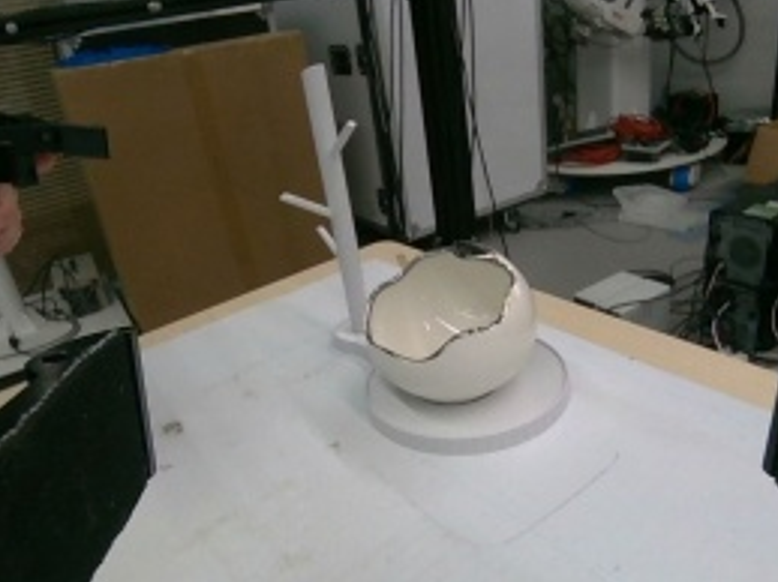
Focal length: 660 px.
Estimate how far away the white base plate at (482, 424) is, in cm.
51.3
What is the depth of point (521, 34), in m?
2.388
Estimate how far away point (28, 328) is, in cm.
220.6
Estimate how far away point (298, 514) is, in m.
0.448
